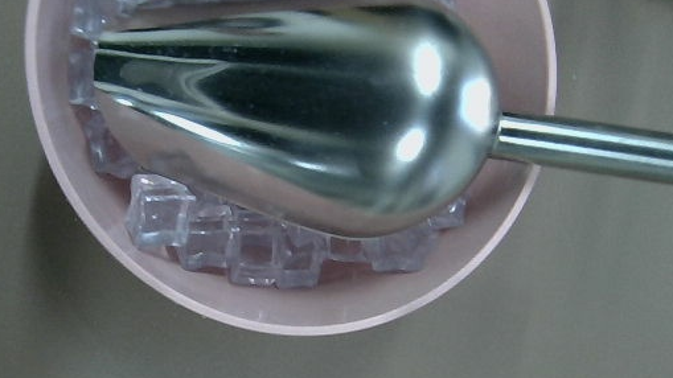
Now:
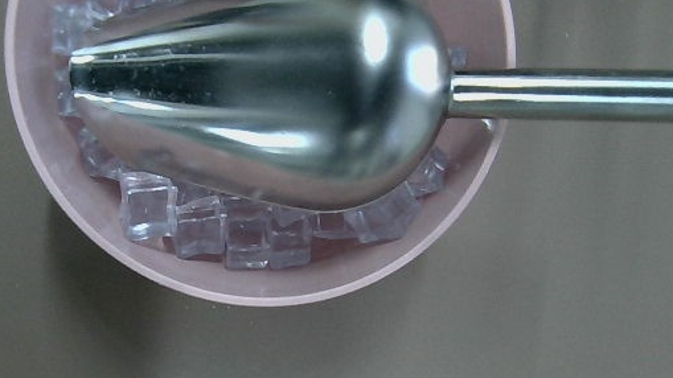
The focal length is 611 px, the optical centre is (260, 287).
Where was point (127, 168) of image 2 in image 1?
[140, 169]
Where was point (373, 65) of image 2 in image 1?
[425, 95]
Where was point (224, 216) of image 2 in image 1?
[236, 230]
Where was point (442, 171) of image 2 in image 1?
[463, 206]
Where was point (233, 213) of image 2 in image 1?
[244, 226]
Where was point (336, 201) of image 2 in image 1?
[363, 231]
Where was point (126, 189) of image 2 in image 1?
[139, 193]
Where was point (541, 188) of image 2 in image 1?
[536, 225]
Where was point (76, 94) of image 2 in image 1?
[97, 84]
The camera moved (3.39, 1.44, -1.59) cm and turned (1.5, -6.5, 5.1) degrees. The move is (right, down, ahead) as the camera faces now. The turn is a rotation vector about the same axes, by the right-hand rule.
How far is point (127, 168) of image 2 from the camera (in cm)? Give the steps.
Match in image 1: (140, 169)
Lens distortion: small
Corrected for the turn = (140, 169) rotated by (-1.5, 6.5, -5.1) degrees = (202, 195)
Shift in x = 202 - 127 = 75 px
Pixels from centre = 202 - 260 = -58 px
Depth = (focal length × move right - pixels from centre × move ahead) / shift = (611 × 3.39 - (-58) × (-1.59)) / 75 = (2071.29 - 92.22) / 75 = 1979.07 / 75 = 26.4 cm
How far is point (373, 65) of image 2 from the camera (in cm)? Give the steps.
Match in image 1: (425, 95)
Lens distortion: small
Corrected for the turn = (425, 95) rotated by (-1.5, 6.5, -5.1) degrees = (482, 88)
Shift in x = 482 - 373 = 109 px
Pixels from centre = 482 - 260 = 222 px
Depth = (focal length × move right - pixels from centre × move ahead) / shift = (611 × 3.39 - 222 × (-1.59)) / 109 = (2071.29 - (-352.98)) / 109 = 2424.27 / 109 = 22.2 cm
